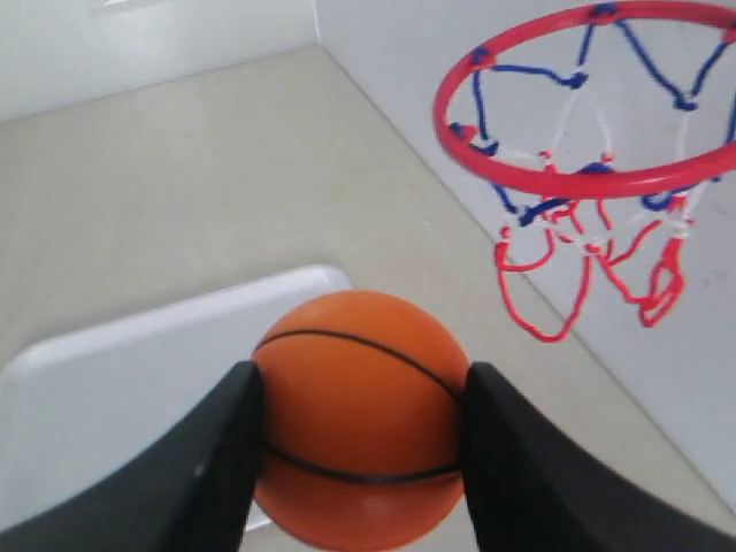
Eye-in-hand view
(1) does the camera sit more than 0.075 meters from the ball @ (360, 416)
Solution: Yes
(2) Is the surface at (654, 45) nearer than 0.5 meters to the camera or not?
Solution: Yes
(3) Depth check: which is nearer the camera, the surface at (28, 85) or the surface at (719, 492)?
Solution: The surface at (719, 492)
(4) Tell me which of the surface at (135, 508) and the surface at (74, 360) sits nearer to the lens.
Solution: The surface at (135, 508)
